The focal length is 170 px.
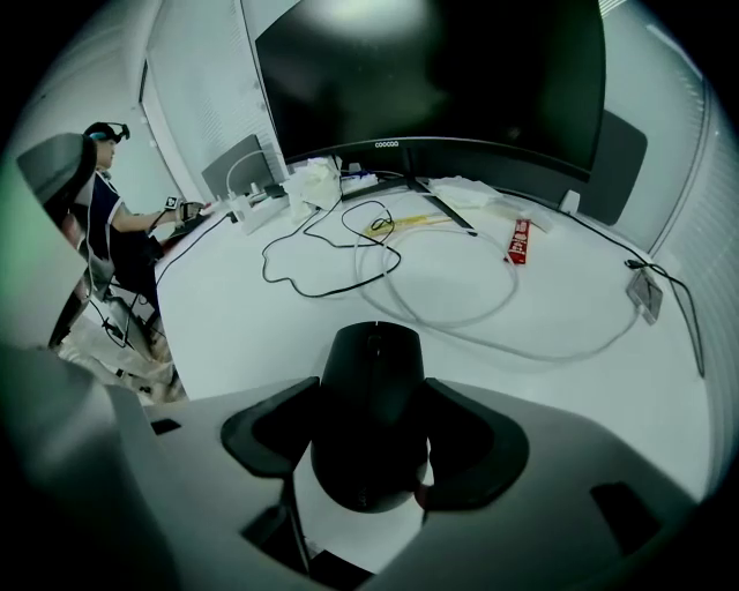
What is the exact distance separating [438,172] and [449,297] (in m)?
0.360

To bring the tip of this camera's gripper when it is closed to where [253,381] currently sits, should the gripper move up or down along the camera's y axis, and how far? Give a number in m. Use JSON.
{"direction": "down", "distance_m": 0.033}

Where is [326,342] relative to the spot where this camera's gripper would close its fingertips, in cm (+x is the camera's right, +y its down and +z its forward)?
(-3.7, -0.7, 5.1)

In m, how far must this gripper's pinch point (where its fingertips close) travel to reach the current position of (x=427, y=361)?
0.058

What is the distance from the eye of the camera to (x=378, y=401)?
8.9 cm

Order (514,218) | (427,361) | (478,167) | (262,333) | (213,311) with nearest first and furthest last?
(427,361), (262,333), (213,311), (514,218), (478,167)

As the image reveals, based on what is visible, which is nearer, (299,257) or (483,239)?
(483,239)

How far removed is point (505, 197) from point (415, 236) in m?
0.258

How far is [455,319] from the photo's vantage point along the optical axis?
152 mm

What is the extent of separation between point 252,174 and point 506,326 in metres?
1.003

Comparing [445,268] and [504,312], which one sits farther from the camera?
[445,268]

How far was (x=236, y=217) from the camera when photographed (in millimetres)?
355

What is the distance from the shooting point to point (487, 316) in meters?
0.147

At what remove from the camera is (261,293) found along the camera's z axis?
0.714 feet

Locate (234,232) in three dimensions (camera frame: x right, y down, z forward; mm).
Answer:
(-392, -173, 404)

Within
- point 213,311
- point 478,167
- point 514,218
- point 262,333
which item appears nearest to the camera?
point 262,333

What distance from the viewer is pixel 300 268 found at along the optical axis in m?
0.237

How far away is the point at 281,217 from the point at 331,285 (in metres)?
0.311

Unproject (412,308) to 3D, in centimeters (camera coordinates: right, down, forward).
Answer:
(3.9, 1.5, 16.7)

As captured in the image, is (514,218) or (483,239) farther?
(514,218)

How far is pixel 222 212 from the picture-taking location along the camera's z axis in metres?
0.645

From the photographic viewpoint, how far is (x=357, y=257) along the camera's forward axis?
23.0 cm

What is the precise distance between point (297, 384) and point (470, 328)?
144 mm

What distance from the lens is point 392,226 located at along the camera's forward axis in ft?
0.825

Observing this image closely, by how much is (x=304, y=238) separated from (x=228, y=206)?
2.788 ft

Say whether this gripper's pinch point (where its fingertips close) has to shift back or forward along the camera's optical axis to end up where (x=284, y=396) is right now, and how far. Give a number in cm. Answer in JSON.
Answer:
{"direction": "back", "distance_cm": 3.6}

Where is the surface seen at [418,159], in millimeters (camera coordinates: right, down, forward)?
(111, -324, 354)
